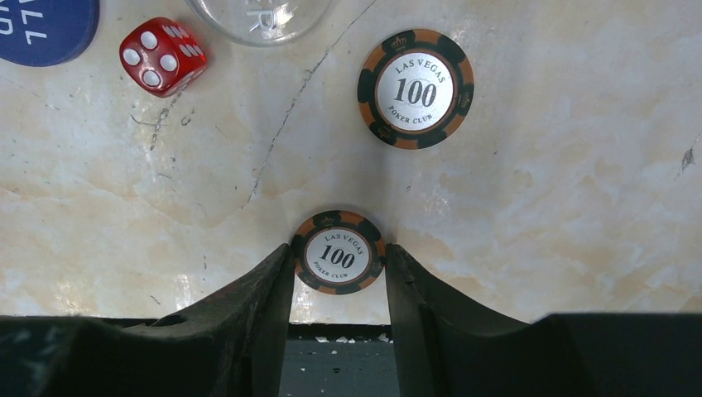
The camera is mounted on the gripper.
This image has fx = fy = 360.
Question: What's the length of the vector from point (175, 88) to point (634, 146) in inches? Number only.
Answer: 6.5

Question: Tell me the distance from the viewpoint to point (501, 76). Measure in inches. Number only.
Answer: 4.8

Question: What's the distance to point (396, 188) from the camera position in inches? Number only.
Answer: 5.5

